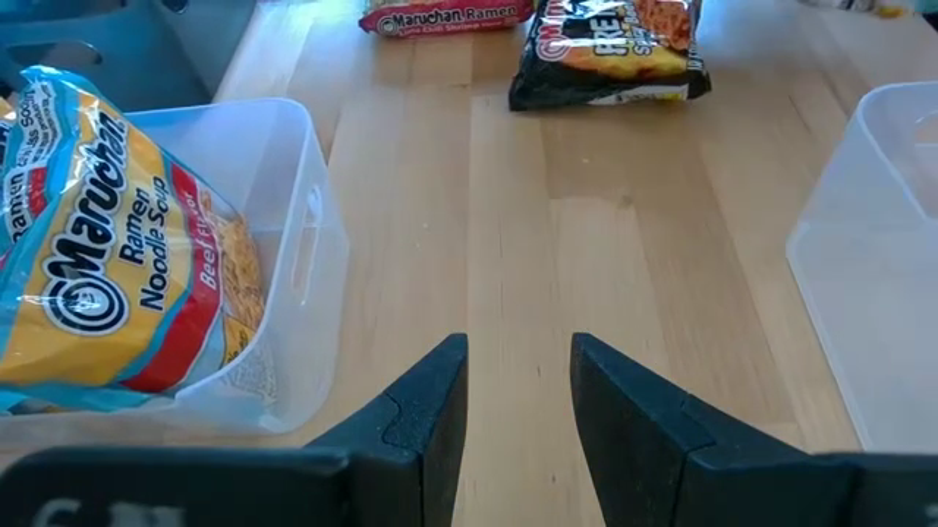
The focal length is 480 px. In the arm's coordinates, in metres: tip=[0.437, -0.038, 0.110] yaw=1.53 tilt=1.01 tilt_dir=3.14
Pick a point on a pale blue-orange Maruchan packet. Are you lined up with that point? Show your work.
Pale blue-orange Maruchan packet: at (132, 297)
Spot straight below the gripper: (517, 476)
Error right in the picture ≈ -0.134 m
Error up in the picture ≈ 0.043 m
Picture right, in the arm's axes = (cos(yaw), sin(yaw)) = (cos(1.53), sin(1.53)) = (0.041, 0.999)
Picture up, in the arm's axes = (-sin(yaw), cos(yaw)) = (-0.999, 0.041)
Move = error right × picture right + error up × picture up = -0.134 × (0.041, 0.999) + 0.043 × (-0.999, 0.041) = (-0.048, -0.132) m
Goal = tip + move = (0.437, -0.038) + (-0.048, -0.132) = (0.389, -0.170) m
Length of the move = √((-0.048)² + (-0.132)²) = 0.140 m
Lined up (within 0.02 m)? 0.140 ≥ 0.02, so no
